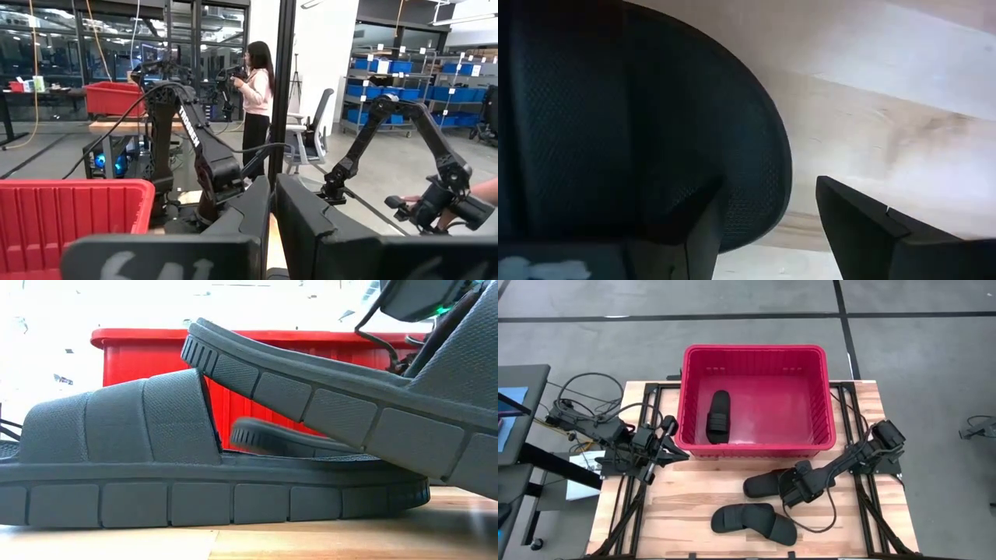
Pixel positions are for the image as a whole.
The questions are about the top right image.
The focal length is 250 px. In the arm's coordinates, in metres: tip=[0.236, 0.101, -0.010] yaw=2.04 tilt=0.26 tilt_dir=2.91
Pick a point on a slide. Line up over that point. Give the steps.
Slide: at (614, 117)
Spot straight below the gripper: (772, 184)
Gap right in the picture ≈ -0.058 m
Gap up in the picture ≈ 0.030 m
Picture right, in the arm's axes = (cos(yaw), sin(yaw)) = (cos(2.04), sin(2.04)) = (-0.452, 0.892)
Picture up, in the arm's axes = (-sin(yaw), cos(yaw)) = (-0.892, -0.452)
Move = gap right × picture right + gap up × picture up = -0.058 × (-0.452, 0.892) + 0.030 × (-0.892, -0.452) = (-0.001, -0.065) m
Target = tip + move = (0.236, 0.101) + (-0.001, -0.065) = (0.235, 0.036) m
Length of the move = √((-0.001)² + (-0.065)²) = 0.065 m
Lined up before the move (within 0.02 m)? 0.065 ≥ 0.02, so no
